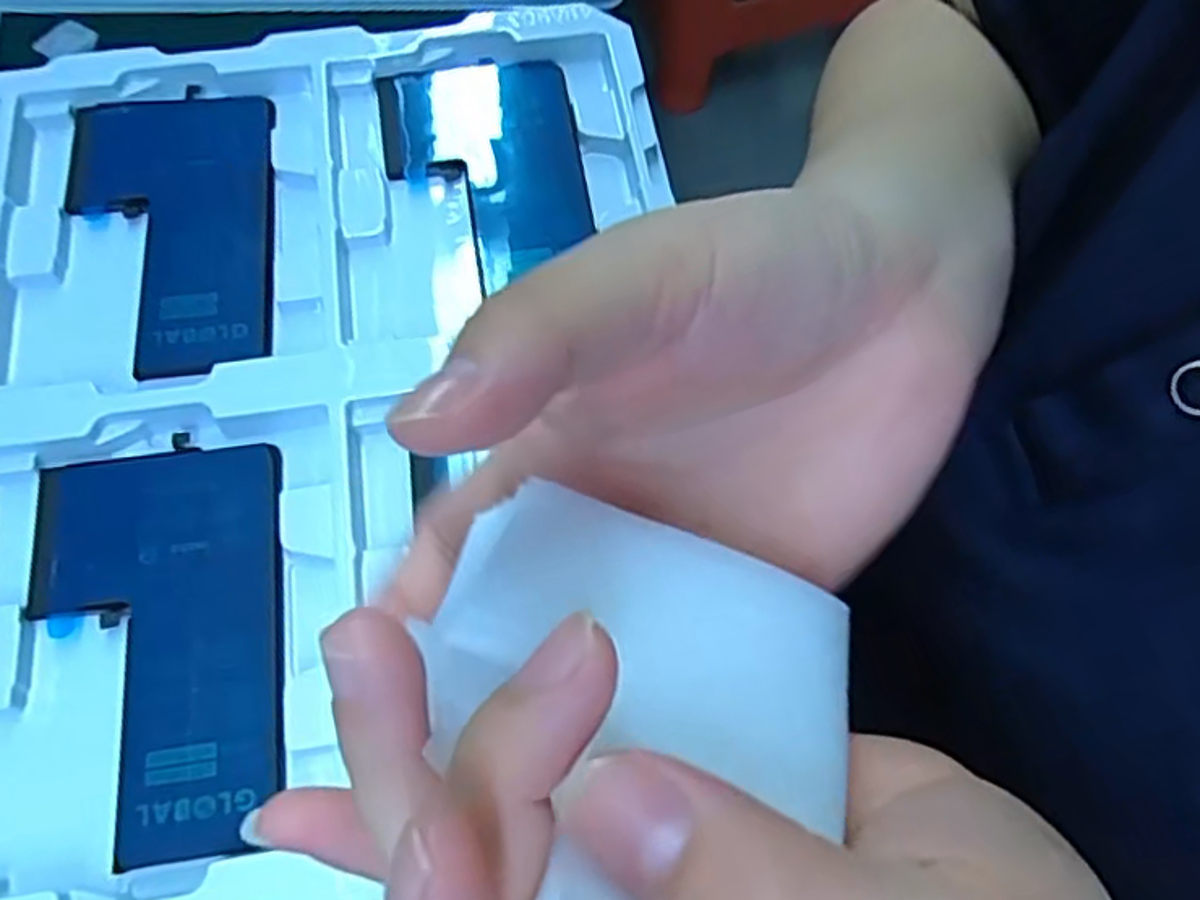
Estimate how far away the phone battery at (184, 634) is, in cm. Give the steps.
Endpoints: (152, 454), (162, 867)
Actual span ≈ 10.8 cm
Span in the image = √((162 − 152)² + (867 − 454)²) = 413 px
Focal length ≈ 910 px
Depth = focal length × actual span / span in the image = 910 × 10.8 / 413 = 23.8 cm
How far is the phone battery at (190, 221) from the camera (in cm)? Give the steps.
Endpoints: (168, 100), (168, 379)
Actual span ≈ 9.0 cm
Span in the image = 379 − 100 = 279 px
Depth = focal length × actual span / span in the image = 910 × 9.0 / 279 = 29.4 cm
